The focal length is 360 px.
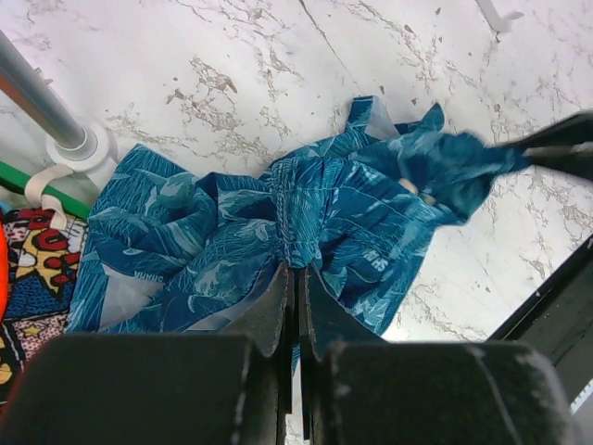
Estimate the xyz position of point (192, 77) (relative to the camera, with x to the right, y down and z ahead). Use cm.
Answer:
(-12.3, -16.4, 40.5)

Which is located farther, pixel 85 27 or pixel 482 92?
pixel 482 92

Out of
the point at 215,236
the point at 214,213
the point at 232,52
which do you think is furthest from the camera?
the point at 232,52

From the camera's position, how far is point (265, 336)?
0.251 feet

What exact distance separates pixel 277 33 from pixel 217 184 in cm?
22.1

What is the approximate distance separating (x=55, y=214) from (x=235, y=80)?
235 millimetres

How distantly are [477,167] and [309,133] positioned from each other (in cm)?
19.3

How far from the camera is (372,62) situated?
1.508 ft

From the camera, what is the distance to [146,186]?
353 mm

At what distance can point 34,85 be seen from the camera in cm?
23.5

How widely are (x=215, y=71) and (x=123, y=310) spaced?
0.274 metres

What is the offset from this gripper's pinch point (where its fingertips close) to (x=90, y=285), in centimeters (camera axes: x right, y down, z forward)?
(-16.7, 3.0, 13.8)

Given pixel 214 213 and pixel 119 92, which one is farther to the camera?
pixel 119 92

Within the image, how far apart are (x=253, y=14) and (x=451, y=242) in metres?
0.370

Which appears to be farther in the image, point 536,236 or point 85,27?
point 536,236

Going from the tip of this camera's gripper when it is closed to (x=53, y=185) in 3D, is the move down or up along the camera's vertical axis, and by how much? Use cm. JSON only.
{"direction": "up", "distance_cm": 5.2}

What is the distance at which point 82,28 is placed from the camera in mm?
383

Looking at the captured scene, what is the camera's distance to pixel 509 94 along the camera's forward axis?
1.658ft

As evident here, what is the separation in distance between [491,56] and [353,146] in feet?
0.915

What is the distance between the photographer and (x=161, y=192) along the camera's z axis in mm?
359

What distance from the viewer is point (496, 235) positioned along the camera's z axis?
1.564 ft

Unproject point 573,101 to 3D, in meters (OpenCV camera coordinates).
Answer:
(0.401, -0.181, 0.531)

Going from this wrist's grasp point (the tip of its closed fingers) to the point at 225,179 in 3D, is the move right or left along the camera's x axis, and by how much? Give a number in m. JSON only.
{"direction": "left", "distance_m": 0.070}

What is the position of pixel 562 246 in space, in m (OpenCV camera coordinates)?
(0.364, 0.031, 0.501)

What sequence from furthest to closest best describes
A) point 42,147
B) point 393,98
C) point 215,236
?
point 393,98, point 42,147, point 215,236

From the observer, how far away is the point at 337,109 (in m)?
0.441

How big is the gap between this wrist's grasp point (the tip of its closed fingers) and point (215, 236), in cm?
16.6
